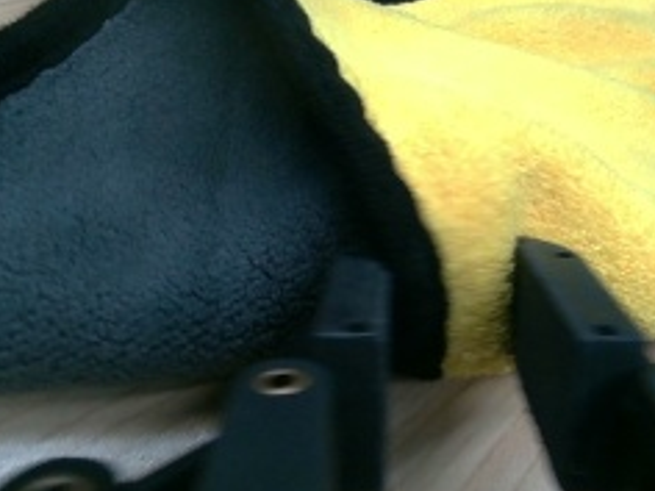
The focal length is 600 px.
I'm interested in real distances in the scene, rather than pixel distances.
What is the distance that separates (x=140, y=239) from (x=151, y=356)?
0.062 ft

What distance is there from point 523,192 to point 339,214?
0.103ft

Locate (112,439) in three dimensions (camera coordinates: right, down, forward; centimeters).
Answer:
(-3.6, 3.3, 10.5)

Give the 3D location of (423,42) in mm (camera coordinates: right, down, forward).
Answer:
(23, -48, 141)

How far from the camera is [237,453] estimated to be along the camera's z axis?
0.183 feet

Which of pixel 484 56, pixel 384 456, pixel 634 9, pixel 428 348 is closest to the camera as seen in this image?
pixel 384 456

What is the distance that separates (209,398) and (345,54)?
0.070m

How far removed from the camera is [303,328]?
97 mm

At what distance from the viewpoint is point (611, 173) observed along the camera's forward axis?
103mm

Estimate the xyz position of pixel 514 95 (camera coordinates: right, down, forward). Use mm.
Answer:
(41, -33, 130)

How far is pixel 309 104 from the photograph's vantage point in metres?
0.109

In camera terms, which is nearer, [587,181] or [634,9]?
[587,181]

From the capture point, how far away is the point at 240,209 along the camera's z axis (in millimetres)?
103

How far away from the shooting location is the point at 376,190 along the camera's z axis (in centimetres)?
9.6

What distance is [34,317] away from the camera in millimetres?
91

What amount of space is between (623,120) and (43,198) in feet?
0.414

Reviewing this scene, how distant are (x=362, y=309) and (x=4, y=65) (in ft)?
0.262

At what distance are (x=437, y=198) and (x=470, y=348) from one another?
0.025 metres

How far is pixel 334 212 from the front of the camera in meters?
0.103

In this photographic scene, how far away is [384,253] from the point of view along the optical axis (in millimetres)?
95

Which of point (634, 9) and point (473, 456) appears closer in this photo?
point (473, 456)

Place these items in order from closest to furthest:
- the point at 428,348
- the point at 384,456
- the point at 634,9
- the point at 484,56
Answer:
the point at 384,456
the point at 428,348
the point at 484,56
the point at 634,9
